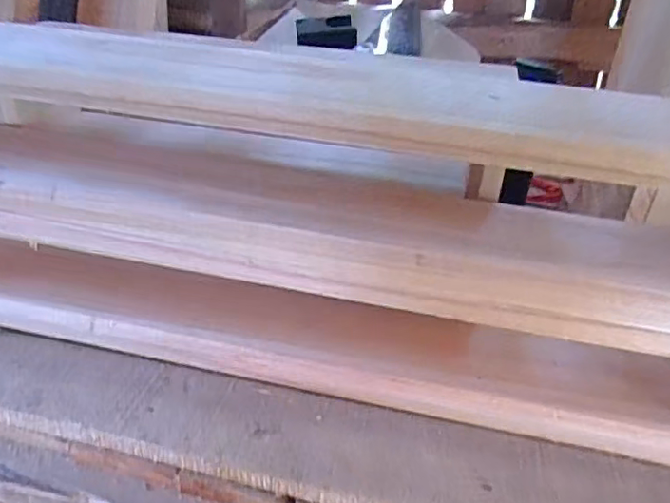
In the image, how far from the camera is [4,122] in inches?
20.71

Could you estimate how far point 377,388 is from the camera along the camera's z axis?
0.438 meters

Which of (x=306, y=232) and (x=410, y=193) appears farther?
(x=410, y=193)

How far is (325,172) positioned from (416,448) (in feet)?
0.790

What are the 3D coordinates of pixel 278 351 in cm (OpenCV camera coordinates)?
(-4.6, 8.3, 45.3)

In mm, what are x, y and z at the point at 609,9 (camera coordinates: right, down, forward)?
(560, -491, 1134)

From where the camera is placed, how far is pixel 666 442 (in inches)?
15.97

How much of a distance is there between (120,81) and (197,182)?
0.097 m

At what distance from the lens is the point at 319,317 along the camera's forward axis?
17.78 inches

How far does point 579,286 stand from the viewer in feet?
1.140

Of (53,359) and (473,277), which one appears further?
(53,359)

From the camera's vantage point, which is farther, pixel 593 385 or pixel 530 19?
pixel 530 19

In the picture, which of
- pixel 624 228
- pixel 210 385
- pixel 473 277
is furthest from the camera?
pixel 210 385

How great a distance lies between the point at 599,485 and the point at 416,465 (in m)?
0.129

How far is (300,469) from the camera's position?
388 mm

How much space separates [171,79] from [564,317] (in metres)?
0.303

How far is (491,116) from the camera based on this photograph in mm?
331

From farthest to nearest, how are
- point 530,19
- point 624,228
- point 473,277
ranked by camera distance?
point 530,19 > point 624,228 > point 473,277

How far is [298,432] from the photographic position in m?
0.416

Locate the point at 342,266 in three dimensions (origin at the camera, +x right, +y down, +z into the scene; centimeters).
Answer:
(0.5, 1.1, 38.7)

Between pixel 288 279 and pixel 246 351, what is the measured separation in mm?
95

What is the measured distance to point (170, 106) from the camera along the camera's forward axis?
357 millimetres

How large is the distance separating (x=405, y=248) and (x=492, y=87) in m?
0.123
